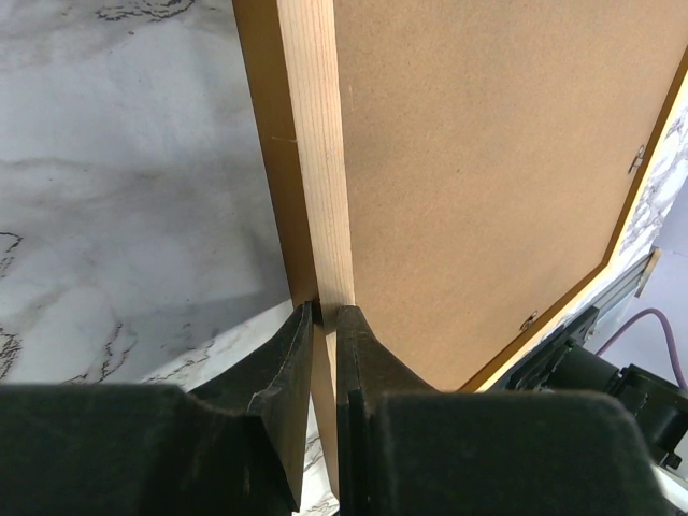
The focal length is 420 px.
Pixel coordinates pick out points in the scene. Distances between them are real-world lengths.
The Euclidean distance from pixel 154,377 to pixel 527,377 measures 40.3 centimeters.
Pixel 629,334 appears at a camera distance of 71.8 centimeters.
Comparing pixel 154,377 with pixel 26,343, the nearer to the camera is pixel 26,343.
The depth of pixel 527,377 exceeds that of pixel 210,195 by 32.0 centimeters.
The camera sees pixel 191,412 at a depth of 3.6 centimeters.
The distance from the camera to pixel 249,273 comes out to 14.1 centimeters.
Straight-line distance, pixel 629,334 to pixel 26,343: 84.2 centimeters.
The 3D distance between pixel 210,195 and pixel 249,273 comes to 3.3 centimeters.
